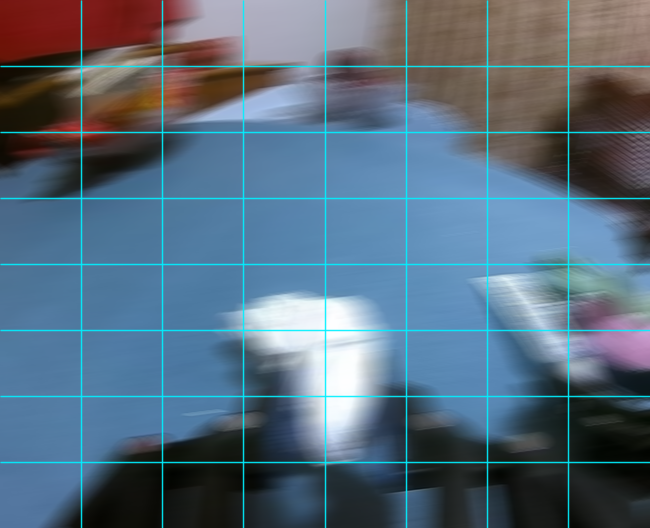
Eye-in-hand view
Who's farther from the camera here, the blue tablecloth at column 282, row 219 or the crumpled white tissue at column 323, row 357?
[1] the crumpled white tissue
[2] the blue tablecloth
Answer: [2]
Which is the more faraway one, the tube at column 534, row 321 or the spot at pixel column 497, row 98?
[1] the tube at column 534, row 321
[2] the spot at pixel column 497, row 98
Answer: [2]
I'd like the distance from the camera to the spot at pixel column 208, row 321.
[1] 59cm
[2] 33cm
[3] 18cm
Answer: [3]
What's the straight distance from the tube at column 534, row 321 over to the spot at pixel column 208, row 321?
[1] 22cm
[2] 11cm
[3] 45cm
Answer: [1]
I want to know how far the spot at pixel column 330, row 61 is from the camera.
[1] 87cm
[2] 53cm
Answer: [2]
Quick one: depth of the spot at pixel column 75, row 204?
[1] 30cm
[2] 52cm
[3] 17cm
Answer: [1]
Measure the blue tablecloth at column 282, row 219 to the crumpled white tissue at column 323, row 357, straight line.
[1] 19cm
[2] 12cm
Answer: [1]
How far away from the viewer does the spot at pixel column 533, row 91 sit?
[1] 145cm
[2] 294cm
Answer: [1]
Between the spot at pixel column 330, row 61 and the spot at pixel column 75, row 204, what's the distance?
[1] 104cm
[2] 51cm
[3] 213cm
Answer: [2]
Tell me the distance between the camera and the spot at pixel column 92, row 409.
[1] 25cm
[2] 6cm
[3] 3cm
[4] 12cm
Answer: [4]
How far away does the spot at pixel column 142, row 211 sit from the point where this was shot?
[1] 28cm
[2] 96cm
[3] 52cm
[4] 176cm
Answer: [1]
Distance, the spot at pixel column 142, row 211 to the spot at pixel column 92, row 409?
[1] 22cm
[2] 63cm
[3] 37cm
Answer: [1]
